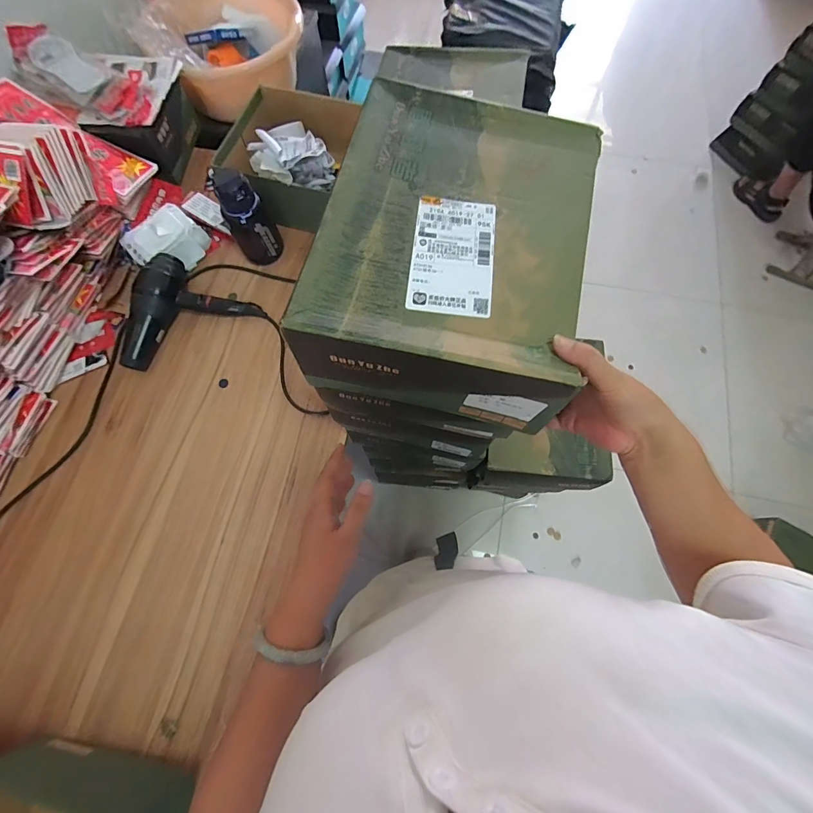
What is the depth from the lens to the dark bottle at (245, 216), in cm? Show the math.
Edge pixels: (214, 167), (272, 263)
True size across the line of sight ≈ 22.9 cm
Size in pixels = √((272 - 214)² + (263 - 167)²) = 112 px
Focal length ≈ 390 px
Depth = focal length · true size / size in pixels = 390 · 22.9 / 112 = 79.7 cm
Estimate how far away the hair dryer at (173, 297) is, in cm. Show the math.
Edge pixels: (122, 365), (259, 305)
True size across the line of sight ≈ 29.8 cm
Size in pixels = √((259 - 122)² + (365 - 305)²) = 150 px
Depth = focal length · true size / size in pixels = 390 · 29.8 / 150 = 77.5 cm
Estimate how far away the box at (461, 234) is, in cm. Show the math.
Edge pixels: (484, 100), (418, 406)
True size across the line of sight ≈ 33.4 cm
Size in pixels = √((484 - 418)² + (406 - 100)²) = 313 px
Depth = focal length · true size / size in pixels = 390 · 33.4 / 313 = 41.6 cm
